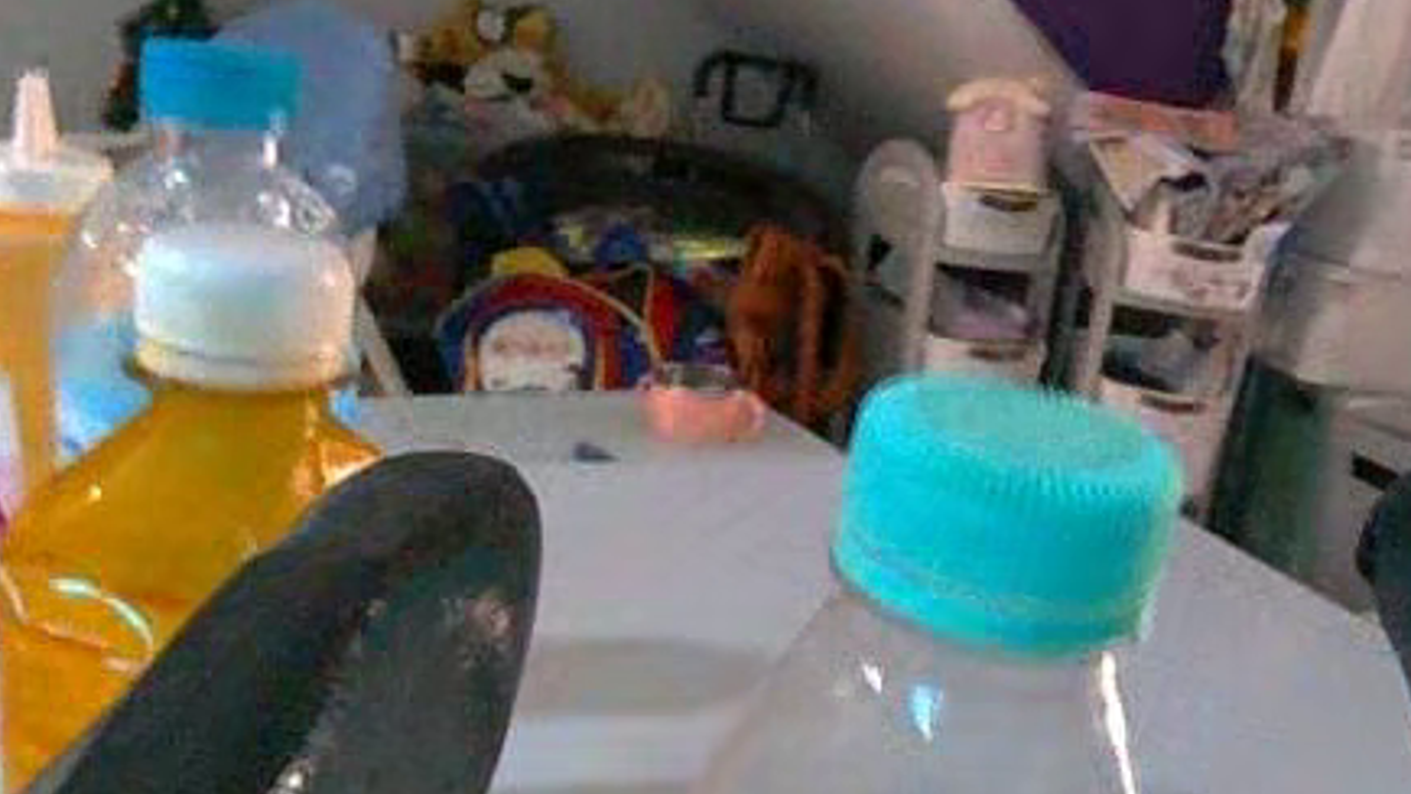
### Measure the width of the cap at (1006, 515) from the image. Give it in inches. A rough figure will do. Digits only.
1

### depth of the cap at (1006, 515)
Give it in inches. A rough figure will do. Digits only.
4

